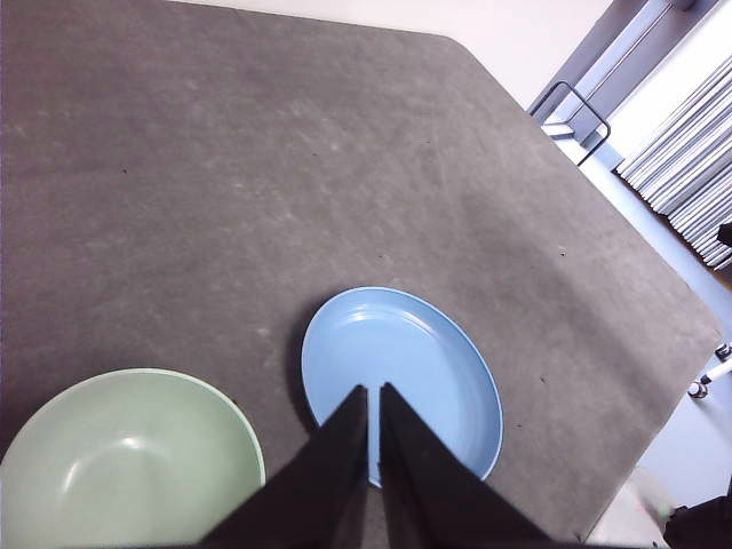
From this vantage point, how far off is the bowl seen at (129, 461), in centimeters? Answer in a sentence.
Looking through the camera, the bowl seen at (129, 461) is about 33.1 centimetres away.
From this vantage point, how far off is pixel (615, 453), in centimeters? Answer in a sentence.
Looking through the camera, pixel (615, 453) is about 56.3 centimetres away.
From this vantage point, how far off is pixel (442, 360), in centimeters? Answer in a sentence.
Looking through the camera, pixel (442, 360) is about 52.0 centimetres away.
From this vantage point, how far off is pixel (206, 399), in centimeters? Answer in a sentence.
Looking through the camera, pixel (206, 399) is about 34.7 centimetres away.
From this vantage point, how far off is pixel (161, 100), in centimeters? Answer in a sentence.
Looking through the camera, pixel (161, 100) is about 55.9 centimetres away.
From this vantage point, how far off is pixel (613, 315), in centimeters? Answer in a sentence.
Looking through the camera, pixel (613, 315) is about 73.8 centimetres away.
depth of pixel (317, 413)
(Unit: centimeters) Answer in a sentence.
By my estimate, pixel (317, 413) is 40.7 centimetres from the camera.
